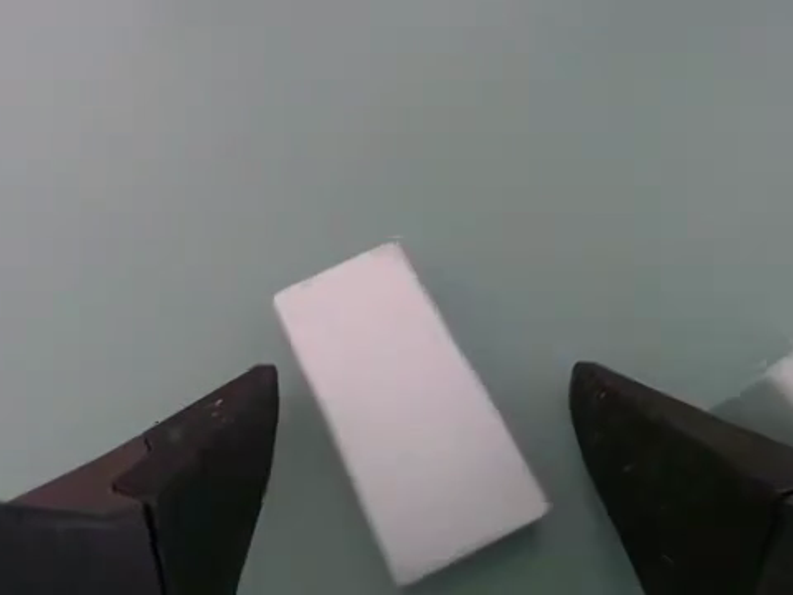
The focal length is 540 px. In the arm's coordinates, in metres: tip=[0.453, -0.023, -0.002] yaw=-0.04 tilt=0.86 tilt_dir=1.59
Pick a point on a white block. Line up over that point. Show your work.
White block: pixel (403, 405)
Spot straight below the gripper: (423, 395)
Gap right in the picture ≈ -0.005 m
Gap up in the picture ≈ -0.006 m
Picture right, in the arm's axes = (cos(yaw), sin(yaw)) = (cos(-0.04), sin(-0.04)) = (0.999, -0.040)
Picture up, in the arm's axes = (-sin(yaw), cos(yaw)) = (0.040, 0.999)
Move = gap right * picture right + gap up * picture up = -0.005 * (0.999, -0.040) + (-0.006) * (0.040, 0.999) = (-0.005, -0.006) m
Target = tip + move = (0.453, -0.023) + (-0.005, -0.006) = (0.448, -0.029) m
Distance to move = sqrt((-0.005)^2 + (-0.006)^2) = 0.008 m
Already lined up (within 0.02 m)? 0.008 < 0.02, so yes
